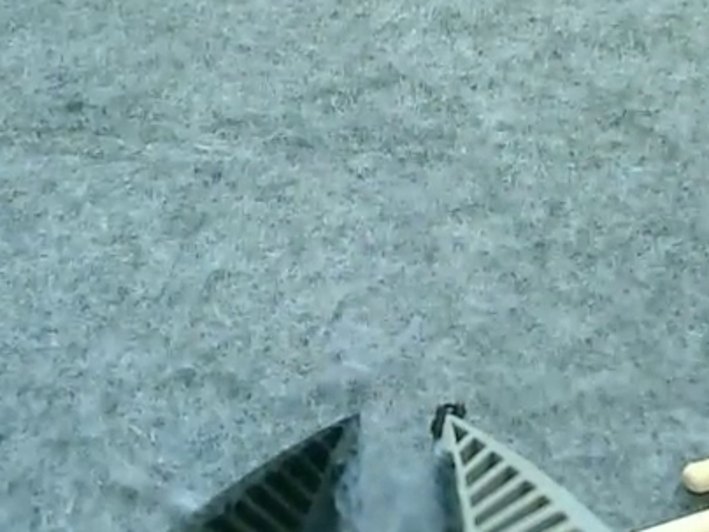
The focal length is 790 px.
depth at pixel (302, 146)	20.1 centimeters
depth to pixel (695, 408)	15.7 centimeters
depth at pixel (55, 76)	22.5 centimeters
